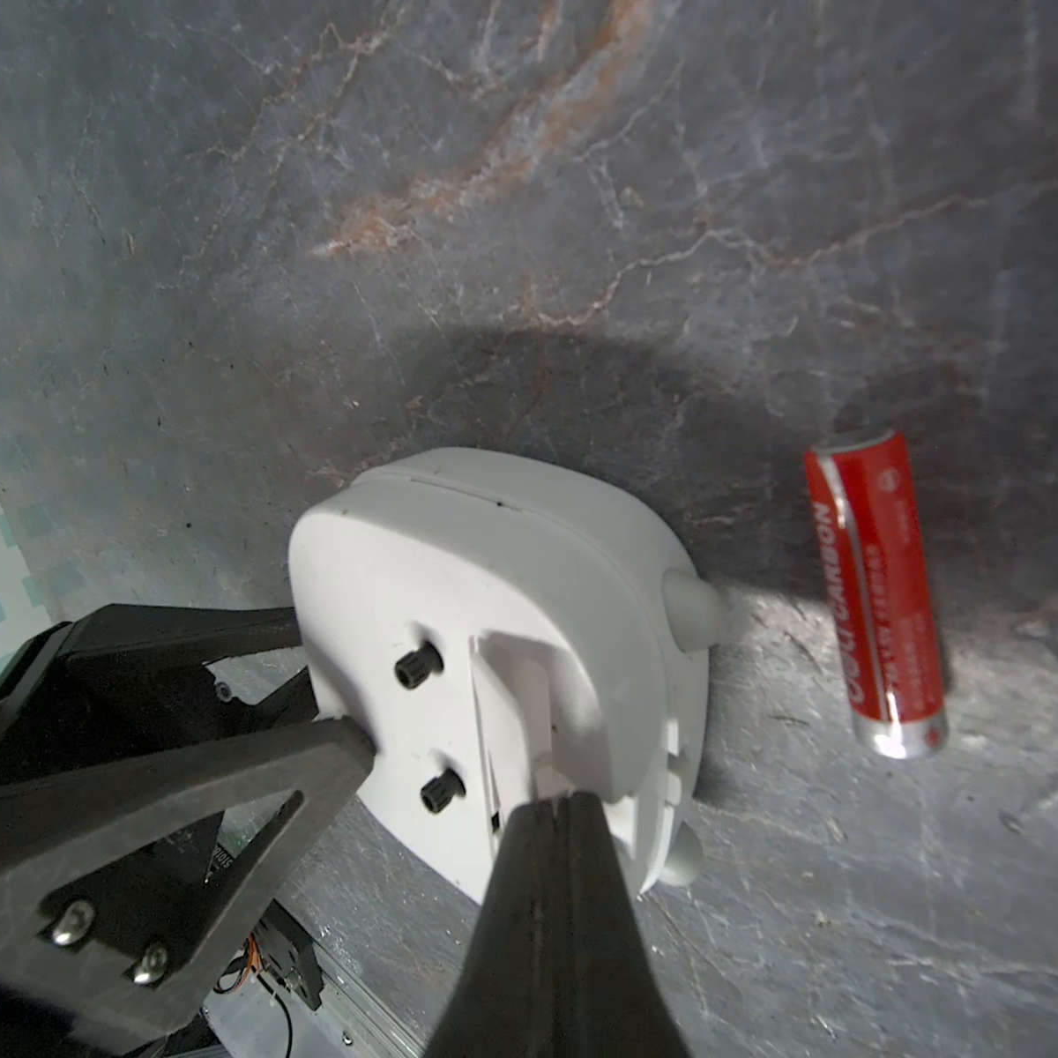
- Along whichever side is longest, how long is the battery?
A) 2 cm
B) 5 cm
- B) 5 cm
